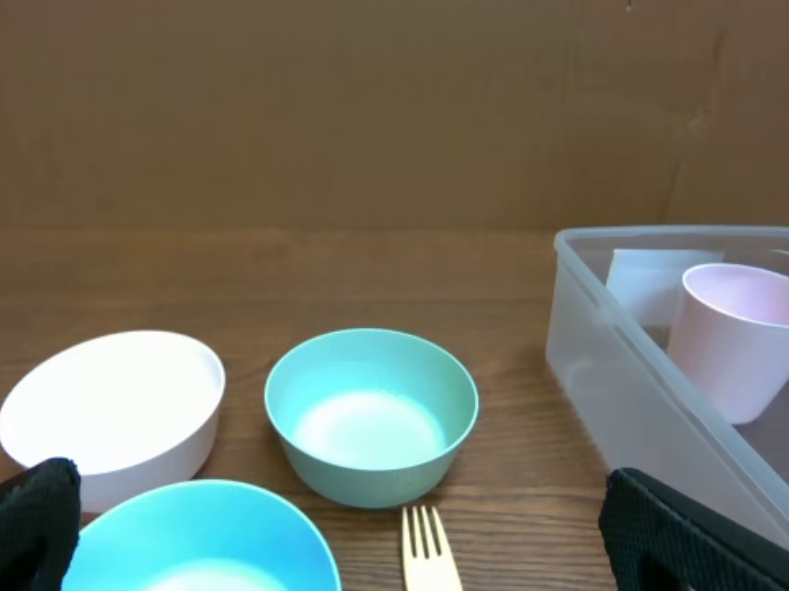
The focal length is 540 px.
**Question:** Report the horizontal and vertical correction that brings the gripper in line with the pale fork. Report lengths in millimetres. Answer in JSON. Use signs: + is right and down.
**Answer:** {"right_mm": 41, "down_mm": 156}

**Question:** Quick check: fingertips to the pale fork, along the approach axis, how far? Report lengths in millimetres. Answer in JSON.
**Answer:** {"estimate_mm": 101}

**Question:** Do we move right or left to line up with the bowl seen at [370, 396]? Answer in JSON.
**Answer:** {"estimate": "right"}

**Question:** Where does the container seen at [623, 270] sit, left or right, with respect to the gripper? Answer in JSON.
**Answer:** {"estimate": "right"}

